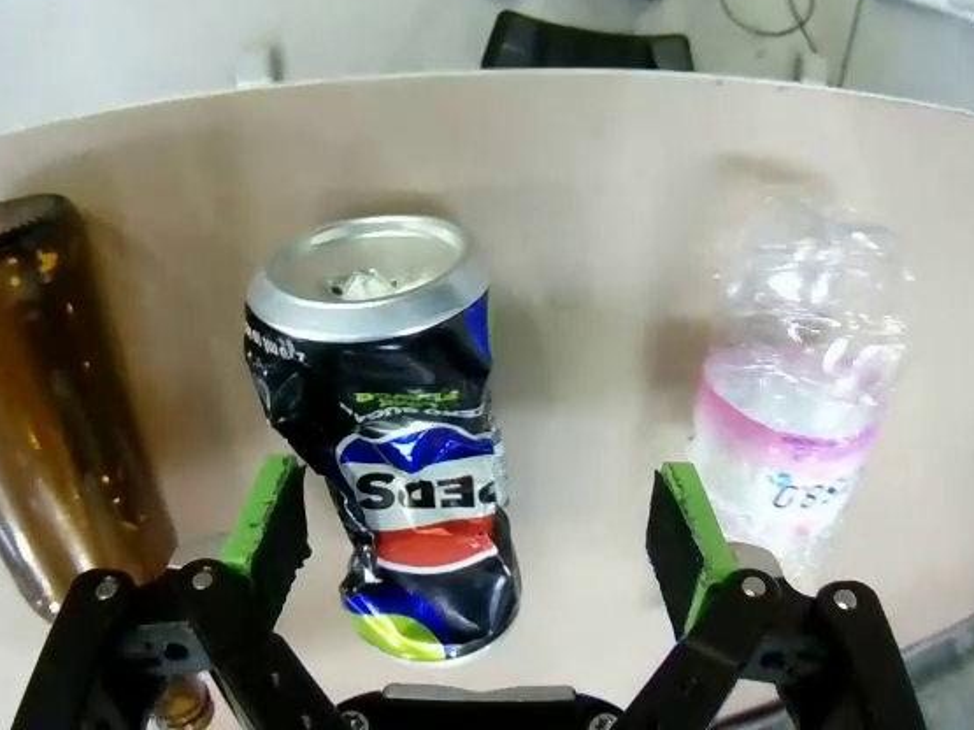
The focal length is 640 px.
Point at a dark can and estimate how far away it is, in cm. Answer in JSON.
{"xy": [392, 416], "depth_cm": 13.0}
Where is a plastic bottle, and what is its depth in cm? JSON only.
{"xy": [795, 397], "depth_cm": 13.4}
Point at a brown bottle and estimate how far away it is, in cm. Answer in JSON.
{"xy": [23, 397], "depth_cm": 12.2}
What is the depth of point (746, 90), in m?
0.147
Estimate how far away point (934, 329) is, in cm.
18.2
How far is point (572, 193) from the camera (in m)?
0.156
